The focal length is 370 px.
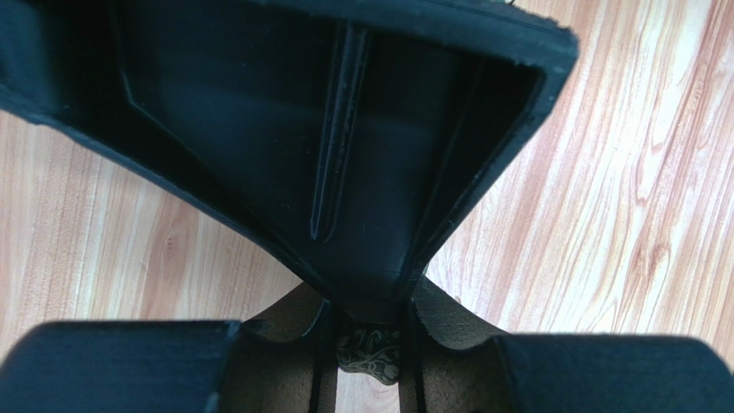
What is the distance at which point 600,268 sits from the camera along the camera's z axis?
16.7 cm

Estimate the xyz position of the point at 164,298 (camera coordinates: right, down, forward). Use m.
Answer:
(-0.084, 0.035, 0.148)

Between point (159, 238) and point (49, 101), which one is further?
point (159, 238)

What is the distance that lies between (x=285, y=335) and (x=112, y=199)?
0.116 m

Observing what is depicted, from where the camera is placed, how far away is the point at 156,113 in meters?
0.064

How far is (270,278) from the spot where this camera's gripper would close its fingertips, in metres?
0.042

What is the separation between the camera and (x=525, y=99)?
49 millimetres

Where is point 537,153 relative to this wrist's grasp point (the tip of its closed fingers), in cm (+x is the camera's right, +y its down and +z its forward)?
(7.1, -4.3, 0.9)

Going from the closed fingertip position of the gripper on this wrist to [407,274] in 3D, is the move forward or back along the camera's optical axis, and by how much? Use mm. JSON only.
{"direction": "back", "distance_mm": 62}

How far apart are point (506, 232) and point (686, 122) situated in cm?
9.6

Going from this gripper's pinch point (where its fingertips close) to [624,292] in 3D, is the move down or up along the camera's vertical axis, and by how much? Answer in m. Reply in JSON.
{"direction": "down", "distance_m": 0.020}

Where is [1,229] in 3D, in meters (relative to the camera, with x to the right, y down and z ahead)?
(-0.140, 0.007, 0.139)

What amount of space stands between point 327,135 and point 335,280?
0.038 meters

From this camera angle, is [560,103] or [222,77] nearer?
[222,77]

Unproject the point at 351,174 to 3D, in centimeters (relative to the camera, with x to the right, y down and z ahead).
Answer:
(-0.4, -0.7, 7.2)

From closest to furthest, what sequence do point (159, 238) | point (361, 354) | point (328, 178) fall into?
1. point (328, 178)
2. point (361, 354)
3. point (159, 238)

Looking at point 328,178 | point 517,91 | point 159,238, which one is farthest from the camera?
point 159,238

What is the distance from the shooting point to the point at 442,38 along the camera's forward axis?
0.045 m

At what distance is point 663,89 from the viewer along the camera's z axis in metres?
0.162

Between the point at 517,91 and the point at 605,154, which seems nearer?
the point at 517,91

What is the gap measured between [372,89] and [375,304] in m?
0.056

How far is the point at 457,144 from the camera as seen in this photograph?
0.065m

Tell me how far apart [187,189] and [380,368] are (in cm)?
7.8

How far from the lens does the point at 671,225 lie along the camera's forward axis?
0.553ft

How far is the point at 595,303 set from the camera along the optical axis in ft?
0.552

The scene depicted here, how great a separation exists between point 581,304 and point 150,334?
179 millimetres

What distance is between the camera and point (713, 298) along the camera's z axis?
174 millimetres
